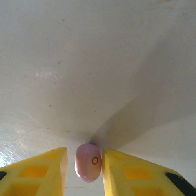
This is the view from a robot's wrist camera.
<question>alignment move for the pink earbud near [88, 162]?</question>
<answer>right by 0.2 centimetres, then down by 0.2 centimetres</answer>
